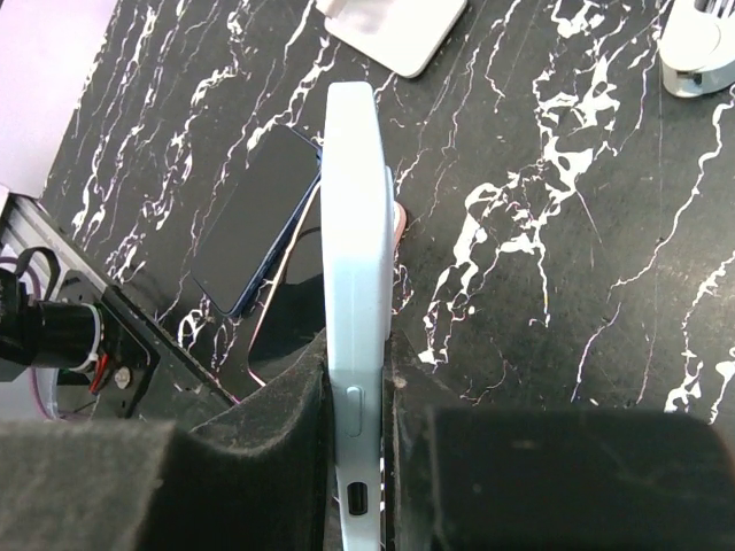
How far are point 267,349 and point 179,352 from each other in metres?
0.12

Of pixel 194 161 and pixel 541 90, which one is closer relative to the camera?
pixel 541 90

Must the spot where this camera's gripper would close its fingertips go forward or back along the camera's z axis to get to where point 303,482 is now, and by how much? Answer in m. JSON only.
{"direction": "back", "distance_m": 0.076}

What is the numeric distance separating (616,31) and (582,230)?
4.36 inches

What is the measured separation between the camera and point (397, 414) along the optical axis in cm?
8.2

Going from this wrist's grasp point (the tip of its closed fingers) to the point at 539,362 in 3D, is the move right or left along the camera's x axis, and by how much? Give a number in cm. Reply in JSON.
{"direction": "right", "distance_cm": 9.1}

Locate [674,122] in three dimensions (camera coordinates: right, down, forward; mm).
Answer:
(151, -75, 237)

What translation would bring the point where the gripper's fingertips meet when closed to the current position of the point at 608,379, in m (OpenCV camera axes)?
(0.118, 0.031, 0.085)

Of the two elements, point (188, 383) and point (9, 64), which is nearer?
point (188, 383)

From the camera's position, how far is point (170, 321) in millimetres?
441

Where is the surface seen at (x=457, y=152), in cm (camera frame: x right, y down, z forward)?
(5.6, -7.6, 30.5)

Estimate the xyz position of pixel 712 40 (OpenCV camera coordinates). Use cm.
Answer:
(15.2, -10.3, 21.1)

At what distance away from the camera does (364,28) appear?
0.36 metres

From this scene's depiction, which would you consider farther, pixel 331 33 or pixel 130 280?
pixel 130 280

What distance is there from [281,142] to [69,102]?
1.382 ft

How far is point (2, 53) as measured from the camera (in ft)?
1.99

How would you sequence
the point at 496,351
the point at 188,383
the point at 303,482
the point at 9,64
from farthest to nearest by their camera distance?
the point at 9,64 → the point at 188,383 → the point at 496,351 → the point at 303,482

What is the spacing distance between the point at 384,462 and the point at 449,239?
204 mm

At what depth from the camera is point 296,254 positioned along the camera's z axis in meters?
0.35

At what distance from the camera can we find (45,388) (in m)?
0.55

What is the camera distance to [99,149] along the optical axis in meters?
0.58

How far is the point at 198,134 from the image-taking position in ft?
1.54

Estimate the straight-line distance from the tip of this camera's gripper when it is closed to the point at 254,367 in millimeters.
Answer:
224

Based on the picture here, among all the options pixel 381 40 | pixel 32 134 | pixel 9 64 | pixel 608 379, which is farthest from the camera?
pixel 32 134

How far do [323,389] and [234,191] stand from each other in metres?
0.34

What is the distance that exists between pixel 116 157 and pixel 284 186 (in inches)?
10.98

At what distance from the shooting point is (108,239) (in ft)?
1.73
